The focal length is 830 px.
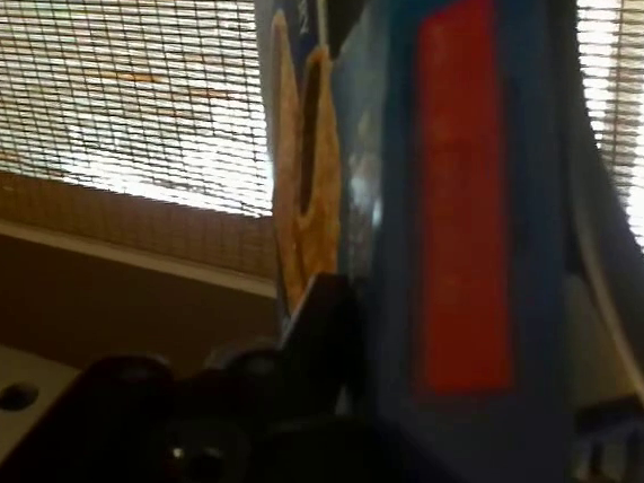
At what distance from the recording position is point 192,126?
65.13 inches

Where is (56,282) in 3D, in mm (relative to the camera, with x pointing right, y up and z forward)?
(-661, -103, 2021)

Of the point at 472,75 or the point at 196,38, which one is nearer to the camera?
the point at 472,75

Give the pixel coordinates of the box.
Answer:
(464, 196)

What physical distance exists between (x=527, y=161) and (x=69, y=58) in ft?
5.632

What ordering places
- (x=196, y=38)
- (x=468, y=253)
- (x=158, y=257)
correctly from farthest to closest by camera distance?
(x=158, y=257) > (x=196, y=38) > (x=468, y=253)

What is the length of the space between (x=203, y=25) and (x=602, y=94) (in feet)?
2.335

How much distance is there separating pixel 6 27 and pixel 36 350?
90.4 cm

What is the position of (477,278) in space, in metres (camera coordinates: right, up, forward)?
(0.019, -0.005, 0.107)

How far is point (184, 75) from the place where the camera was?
1.598 meters

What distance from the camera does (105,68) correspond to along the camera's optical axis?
1.667m

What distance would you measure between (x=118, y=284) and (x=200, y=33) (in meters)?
0.680

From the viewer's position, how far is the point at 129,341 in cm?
201.6

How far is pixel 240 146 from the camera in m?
1.630

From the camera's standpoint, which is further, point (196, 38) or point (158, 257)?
point (158, 257)

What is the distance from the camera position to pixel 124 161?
1774 mm

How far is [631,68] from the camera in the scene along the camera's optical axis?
1279mm

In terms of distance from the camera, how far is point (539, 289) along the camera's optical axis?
0.106 m
